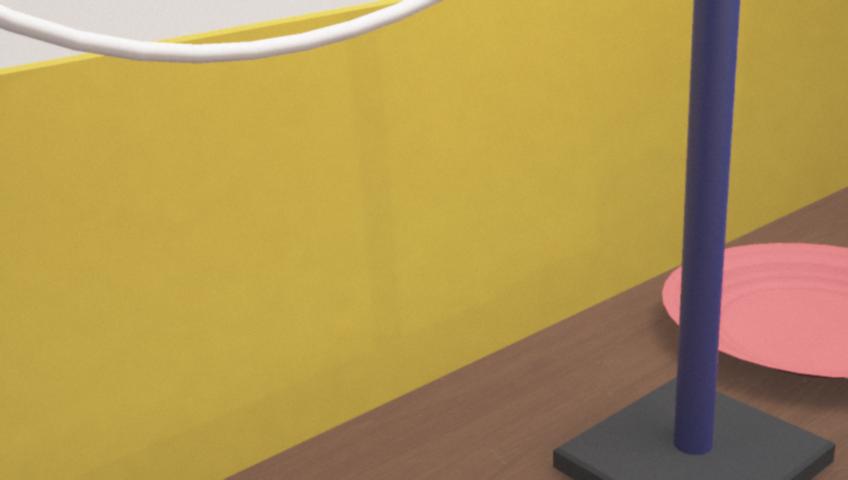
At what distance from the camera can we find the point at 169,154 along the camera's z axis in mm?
652

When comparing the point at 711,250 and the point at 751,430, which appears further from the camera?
the point at 751,430

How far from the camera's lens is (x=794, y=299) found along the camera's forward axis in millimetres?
682

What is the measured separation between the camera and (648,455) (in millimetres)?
505

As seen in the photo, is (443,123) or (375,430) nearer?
(375,430)

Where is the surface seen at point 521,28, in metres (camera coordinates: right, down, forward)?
(0.084, -0.182, 0.824)

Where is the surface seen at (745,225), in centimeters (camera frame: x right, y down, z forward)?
(38.1, -1.7, 113.1)

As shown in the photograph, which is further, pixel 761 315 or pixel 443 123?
pixel 443 123

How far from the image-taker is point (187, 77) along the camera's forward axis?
646mm

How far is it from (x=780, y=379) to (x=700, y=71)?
251mm

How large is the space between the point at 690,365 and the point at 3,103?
426mm

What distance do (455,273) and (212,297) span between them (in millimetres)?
237

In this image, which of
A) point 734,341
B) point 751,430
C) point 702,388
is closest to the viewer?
point 702,388

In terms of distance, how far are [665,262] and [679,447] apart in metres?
0.565

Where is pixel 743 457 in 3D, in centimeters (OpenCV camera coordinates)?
(16.7, 11.3, 49.8)

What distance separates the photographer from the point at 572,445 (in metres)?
0.517

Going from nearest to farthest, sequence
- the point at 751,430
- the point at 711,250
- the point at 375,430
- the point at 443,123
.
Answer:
1. the point at 711,250
2. the point at 751,430
3. the point at 375,430
4. the point at 443,123

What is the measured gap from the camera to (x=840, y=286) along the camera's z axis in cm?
68.8

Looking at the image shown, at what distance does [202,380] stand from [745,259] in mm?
417

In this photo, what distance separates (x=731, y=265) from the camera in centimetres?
70.9

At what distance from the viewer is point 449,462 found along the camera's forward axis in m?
0.535

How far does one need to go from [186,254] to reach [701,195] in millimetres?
380

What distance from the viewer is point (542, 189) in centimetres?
89.5
